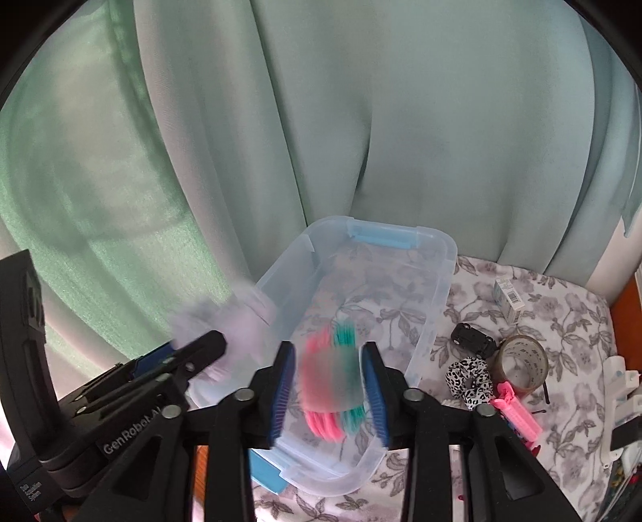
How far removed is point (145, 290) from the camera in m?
0.32

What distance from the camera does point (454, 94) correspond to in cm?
20.7

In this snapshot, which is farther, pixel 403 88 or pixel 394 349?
pixel 394 349

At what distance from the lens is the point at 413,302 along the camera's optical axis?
41.2 centimetres

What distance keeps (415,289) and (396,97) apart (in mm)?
322

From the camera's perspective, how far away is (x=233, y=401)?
69mm

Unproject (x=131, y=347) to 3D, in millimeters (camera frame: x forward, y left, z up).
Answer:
(244, 257, -86)

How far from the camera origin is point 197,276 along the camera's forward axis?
37.2 cm

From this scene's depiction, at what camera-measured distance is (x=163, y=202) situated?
278 mm

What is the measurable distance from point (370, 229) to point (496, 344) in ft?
0.88

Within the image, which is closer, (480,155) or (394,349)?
(480,155)

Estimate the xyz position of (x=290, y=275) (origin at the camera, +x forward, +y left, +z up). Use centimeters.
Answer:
(33.2, 4.7, 1.0)

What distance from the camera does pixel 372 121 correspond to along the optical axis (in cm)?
29.6

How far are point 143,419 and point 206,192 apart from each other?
0.27m

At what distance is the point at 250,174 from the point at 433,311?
0.29 m

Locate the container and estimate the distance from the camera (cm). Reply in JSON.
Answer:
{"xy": [437, 297], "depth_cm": 21.8}

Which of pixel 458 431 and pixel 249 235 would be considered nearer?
pixel 458 431

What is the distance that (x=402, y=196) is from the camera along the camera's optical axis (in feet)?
1.28
